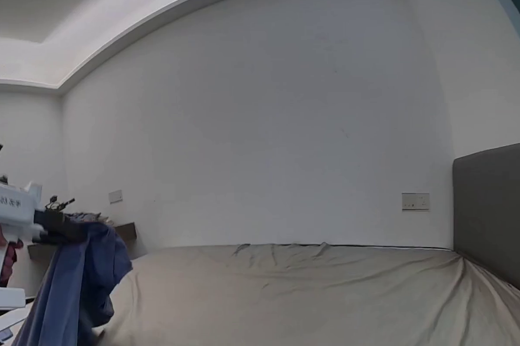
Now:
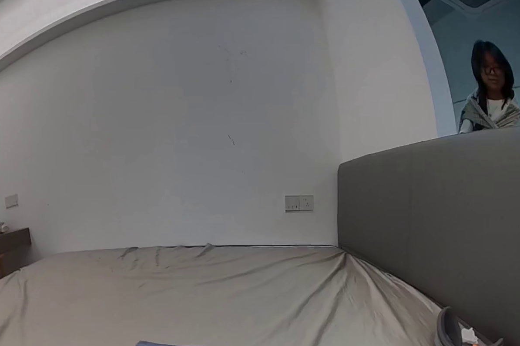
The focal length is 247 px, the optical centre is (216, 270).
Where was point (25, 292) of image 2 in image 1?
[138, 286]
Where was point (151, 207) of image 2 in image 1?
[265, 203]
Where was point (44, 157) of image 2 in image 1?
[148, 154]
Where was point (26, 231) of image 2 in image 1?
[131, 226]
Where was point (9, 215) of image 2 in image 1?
[113, 210]
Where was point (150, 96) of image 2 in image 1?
[254, 91]
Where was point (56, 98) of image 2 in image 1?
[154, 96]
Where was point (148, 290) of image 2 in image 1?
[278, 291]
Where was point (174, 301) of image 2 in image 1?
[310, 304]
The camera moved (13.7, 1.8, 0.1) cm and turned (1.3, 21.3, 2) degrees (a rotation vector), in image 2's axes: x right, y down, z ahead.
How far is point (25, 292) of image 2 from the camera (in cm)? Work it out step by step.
In image 1: (138, 286)
Lens distortion: too large to triangulate
Depth ≈ 84.9 cm
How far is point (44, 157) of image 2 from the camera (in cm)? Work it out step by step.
In image 1: (148, 154)
Lens distortion: too large to triangulate
Depth ≈ 141.0 cm
